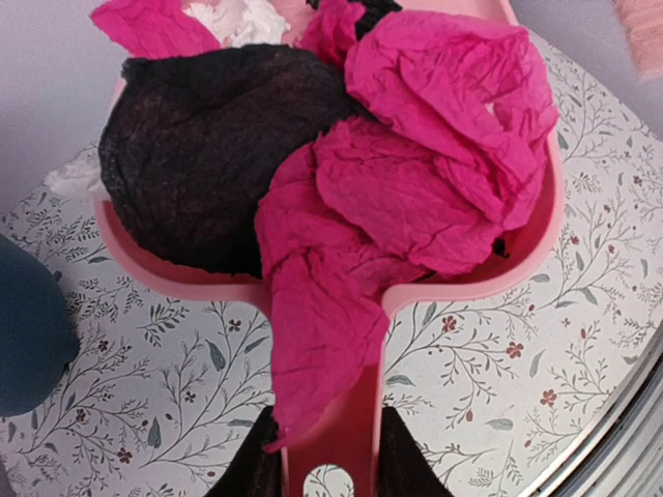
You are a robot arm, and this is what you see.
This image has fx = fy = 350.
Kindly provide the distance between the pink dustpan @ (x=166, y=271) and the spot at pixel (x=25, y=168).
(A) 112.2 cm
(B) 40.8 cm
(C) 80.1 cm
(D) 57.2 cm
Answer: (D) 57.2 cm
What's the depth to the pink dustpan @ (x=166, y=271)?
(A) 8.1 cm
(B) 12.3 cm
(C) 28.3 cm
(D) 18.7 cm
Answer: (A) 8.1 cm
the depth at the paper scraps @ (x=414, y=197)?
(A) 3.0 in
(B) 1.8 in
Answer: (A) 3.0 in
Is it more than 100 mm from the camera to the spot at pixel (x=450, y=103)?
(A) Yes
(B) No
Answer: (B) No
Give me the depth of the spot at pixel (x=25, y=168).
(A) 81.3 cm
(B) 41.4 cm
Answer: (B) 41.4 cm
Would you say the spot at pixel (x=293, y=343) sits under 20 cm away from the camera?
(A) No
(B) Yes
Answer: (B) Yes
